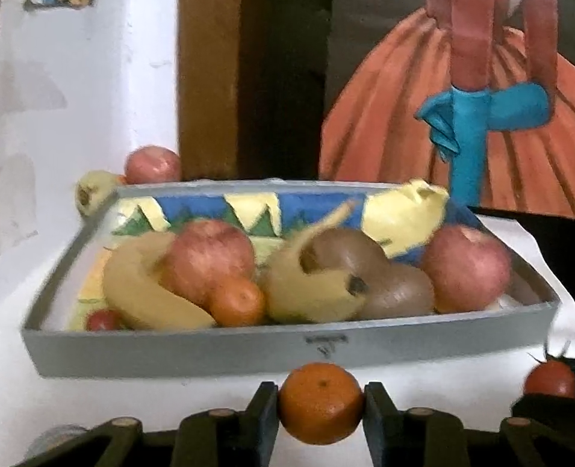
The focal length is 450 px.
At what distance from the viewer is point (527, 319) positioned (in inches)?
10.18

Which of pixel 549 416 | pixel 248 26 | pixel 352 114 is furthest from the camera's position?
pixel 352 114

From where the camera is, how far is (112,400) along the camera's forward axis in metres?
0.232

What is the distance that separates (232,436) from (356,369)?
0.556ft

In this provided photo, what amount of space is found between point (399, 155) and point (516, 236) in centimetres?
33.8

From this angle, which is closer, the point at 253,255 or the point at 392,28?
the point at 253,255

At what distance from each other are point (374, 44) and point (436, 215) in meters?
0.382

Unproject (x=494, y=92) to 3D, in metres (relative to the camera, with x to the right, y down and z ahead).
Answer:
(0.355, -0.257, 0.696)

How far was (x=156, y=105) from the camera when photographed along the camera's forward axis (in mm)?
549

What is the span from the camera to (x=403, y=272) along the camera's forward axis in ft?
0.853

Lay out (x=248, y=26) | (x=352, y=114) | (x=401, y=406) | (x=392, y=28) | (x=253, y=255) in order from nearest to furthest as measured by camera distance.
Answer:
(x=401, y=406)
(x=253, y=255)
(x=248, y=26)
(x=392, y=28)
(x=352, y=114)

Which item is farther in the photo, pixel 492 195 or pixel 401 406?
pixel 492 195

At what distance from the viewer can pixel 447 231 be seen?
30.3cm

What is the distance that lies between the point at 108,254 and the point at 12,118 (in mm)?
155

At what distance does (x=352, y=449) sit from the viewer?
0.681 feet

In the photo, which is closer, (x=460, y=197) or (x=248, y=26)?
(x=248, y=26)

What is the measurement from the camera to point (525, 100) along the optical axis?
695mm

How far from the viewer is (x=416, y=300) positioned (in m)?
0.253

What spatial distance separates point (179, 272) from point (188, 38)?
1.156ft

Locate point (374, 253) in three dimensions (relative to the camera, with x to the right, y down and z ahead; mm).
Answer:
(58, 13, 296)

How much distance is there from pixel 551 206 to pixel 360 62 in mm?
464

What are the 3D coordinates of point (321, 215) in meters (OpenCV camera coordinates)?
(0.036, -0.019, 0.466)

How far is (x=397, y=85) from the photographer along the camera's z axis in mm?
714
